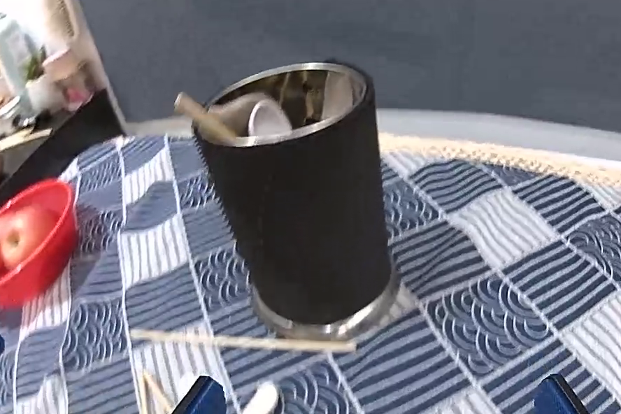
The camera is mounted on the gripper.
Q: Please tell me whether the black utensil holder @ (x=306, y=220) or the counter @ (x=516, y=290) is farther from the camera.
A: The counter
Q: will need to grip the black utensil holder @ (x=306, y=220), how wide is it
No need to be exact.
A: About 10 cm
